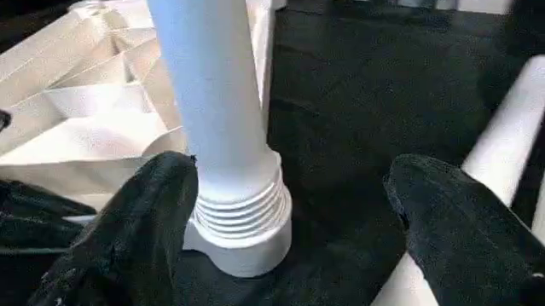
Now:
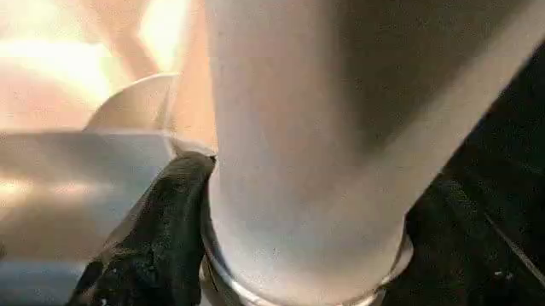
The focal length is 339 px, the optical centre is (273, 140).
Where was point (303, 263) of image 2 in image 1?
[237, 154]
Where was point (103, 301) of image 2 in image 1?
on the gripper
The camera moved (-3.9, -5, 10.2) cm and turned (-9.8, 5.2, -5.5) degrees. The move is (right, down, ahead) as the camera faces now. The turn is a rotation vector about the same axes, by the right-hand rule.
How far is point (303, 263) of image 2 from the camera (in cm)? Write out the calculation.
In image 1: (237, 154)
Lens distortion: small
Without the rotation = (237, 154) rotated by (9.8, -5.2, 5.5) degrees = (207, 90)
Disparity in y = 90 - 263 = -173 px
Pixels from centre = 90 - 140 = -50 px
Depth = (focal length · move down - pixels from centre · move ahead) / disparity = (339 · (-5) - (-50) · 10.2) / (-173) = (-1695 - (-510)) / (-173) = -1185 / (-173) = 6.8 cm
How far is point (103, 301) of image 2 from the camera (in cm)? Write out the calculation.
In image 1: it moves with the camera, so can't triangulate
Estimated depth ≈ 5.6 cm
